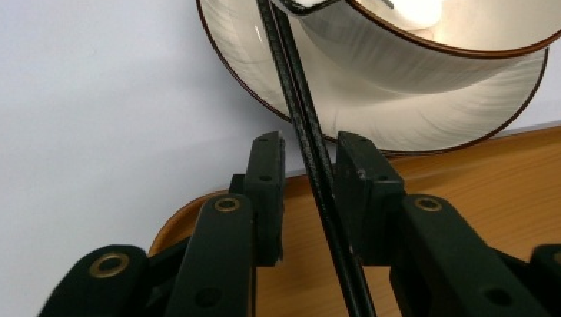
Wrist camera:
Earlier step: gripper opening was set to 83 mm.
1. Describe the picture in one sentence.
A black gripper has slim black sticks between its fingers, above a wooden tray and white brown-rimmed dishes on a pale surface.
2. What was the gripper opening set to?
83 mm
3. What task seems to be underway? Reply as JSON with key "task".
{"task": "handling tableware, moving or picking up black sticks"}
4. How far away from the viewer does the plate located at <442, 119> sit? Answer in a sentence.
It's roughly 15.2 centimeters from the lens.
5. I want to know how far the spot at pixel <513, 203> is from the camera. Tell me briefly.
Approximately 15.3 centimeters.
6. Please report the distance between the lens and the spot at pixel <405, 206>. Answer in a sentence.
I'd say 7.0 centimeters.
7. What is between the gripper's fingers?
Two slim black sticks, like chopsticks
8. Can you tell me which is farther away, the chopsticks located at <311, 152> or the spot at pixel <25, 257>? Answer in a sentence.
I think the spot at pixel <25, 257>.
